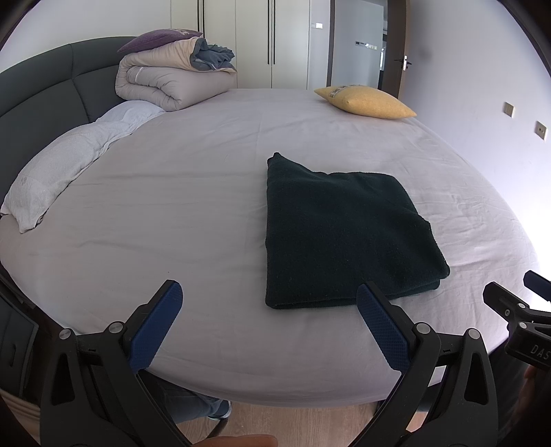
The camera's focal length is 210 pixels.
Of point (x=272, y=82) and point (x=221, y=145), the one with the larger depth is point (x=272, y=82).
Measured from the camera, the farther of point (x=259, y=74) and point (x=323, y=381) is point (x=259, y=74).
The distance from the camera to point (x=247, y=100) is 1073 mm.
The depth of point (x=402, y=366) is 56 mm.
